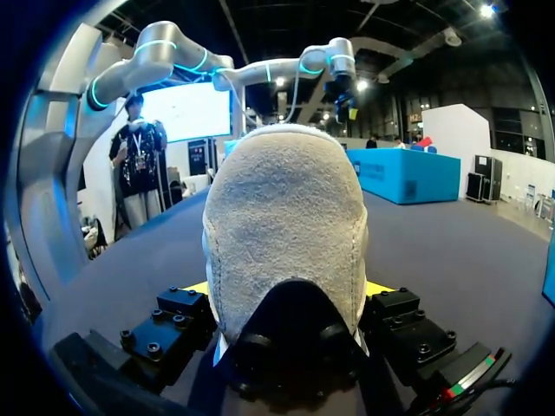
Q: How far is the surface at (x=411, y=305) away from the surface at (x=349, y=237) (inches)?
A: Roughly 1.9 inches.
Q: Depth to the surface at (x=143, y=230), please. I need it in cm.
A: Looks like 31.0 centimeters.
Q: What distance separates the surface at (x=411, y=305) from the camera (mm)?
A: Estimated at 64 millimeters.
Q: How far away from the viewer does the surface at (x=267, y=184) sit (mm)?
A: I'd estimate 71 millimeters.
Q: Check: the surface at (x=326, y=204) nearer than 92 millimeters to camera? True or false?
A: True
